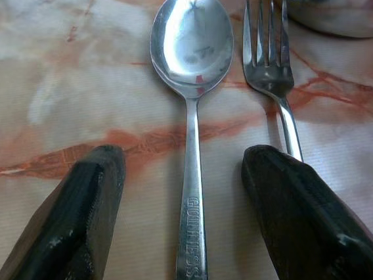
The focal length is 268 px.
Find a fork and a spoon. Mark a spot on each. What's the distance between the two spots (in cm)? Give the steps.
Fork: at (275, 77), depth ~ 12.9 cm
Spoon: at (190, 77), depth ~ 12.4 cm
Difference in the image plane ~ 4.1 cm
Depth difference = 12.9 - 12.4 = 0.5 cm
Total distance = sqrt(difference in the image plane**2 + depth difference**2) = sqrt(4.1**2 + 0.5**2) = 4.1 cm
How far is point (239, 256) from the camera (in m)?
0.091
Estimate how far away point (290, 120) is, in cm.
11.6
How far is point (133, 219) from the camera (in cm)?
9.9
